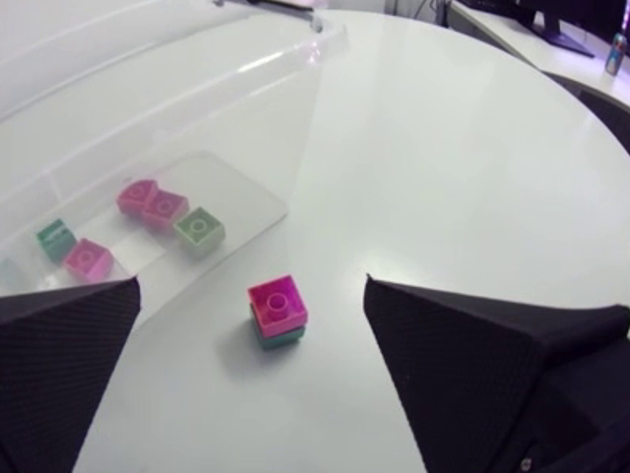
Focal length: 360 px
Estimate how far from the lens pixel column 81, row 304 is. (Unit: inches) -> Around 2.7 inches.
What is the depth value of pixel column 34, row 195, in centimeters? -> Around 10.2 centimeters.
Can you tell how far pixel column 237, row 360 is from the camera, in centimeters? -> Around 25.0 centimeters.
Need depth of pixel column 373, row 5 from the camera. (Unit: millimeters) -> Around 1149 millimeters.
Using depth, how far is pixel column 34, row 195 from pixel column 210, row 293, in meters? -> Around 0.190 meters.
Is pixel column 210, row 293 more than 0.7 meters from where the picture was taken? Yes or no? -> No.
